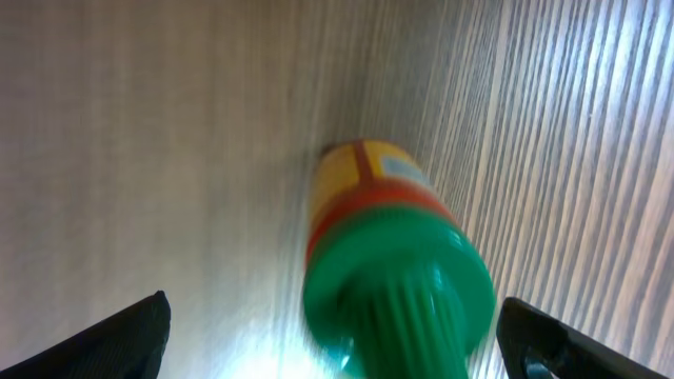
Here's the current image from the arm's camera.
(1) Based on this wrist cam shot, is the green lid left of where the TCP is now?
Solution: No.
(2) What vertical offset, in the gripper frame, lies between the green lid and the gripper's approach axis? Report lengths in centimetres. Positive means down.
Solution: -0.5
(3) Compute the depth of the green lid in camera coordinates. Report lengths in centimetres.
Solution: 9.6
